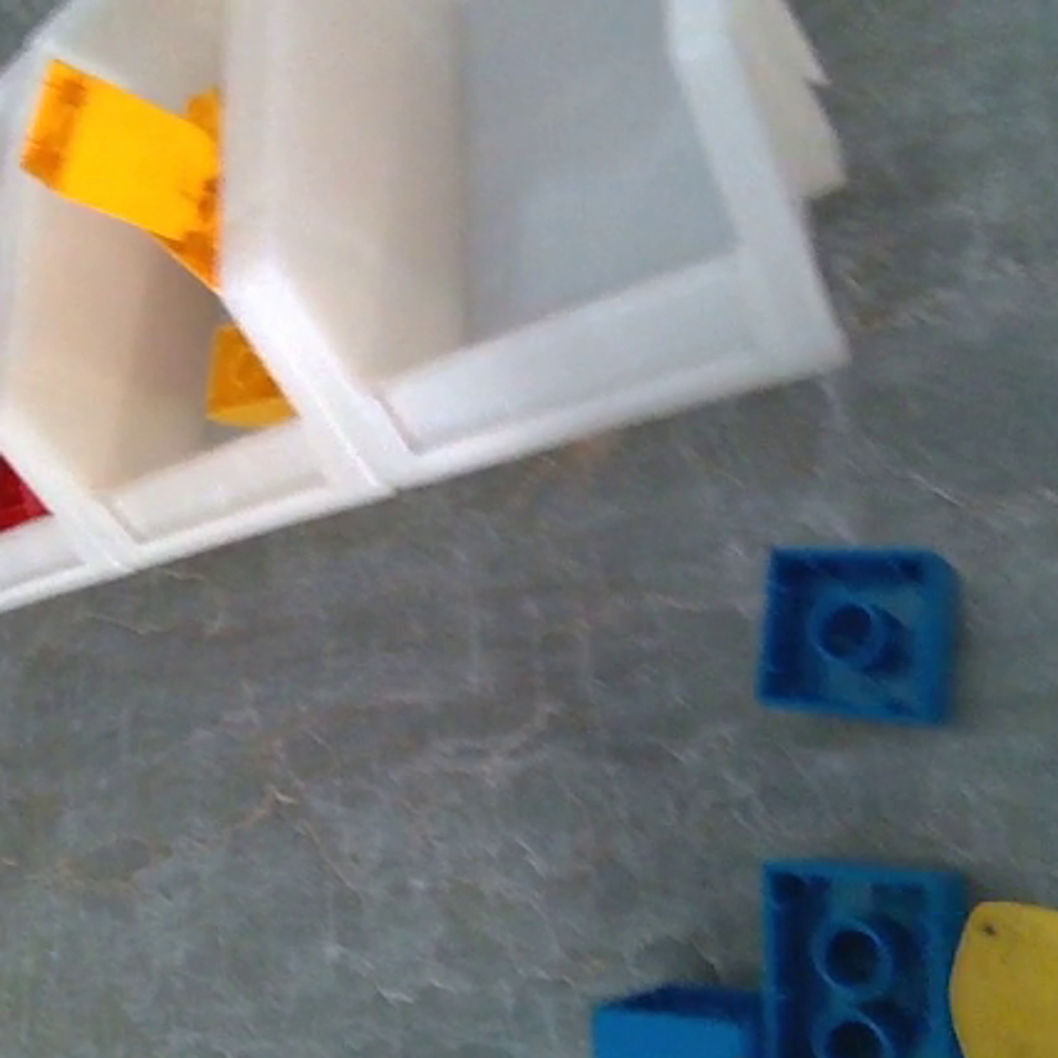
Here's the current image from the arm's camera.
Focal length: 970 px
I'm about to grab the blue lego at <861, 620>. How wide is it, in centimeters?
Answer: ~3.4 cm
Give an estimate of the distance between the blue lego at <861, 620> and the blue brick at <861, 940>. Give it in centimeters.
Answer: ~6.0 cm
